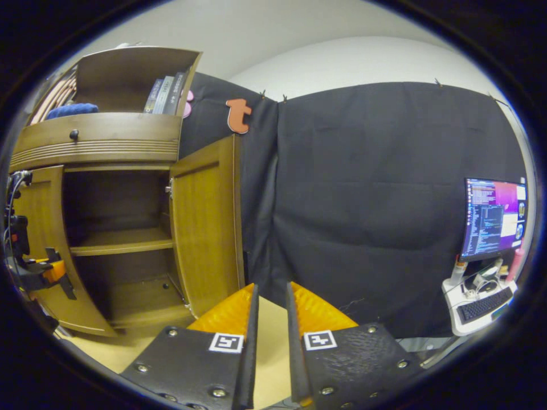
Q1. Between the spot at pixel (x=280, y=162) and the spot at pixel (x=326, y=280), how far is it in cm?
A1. 81.9

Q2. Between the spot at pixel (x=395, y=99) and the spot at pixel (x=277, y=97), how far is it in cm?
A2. 85.7

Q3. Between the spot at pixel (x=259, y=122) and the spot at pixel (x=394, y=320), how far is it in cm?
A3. 148.0

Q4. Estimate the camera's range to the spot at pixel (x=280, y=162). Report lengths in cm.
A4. 109.8

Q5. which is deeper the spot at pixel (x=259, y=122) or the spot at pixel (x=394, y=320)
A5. spot at pixel (x=259, y=122)

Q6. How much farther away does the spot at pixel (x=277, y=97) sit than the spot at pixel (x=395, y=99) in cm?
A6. 54.3

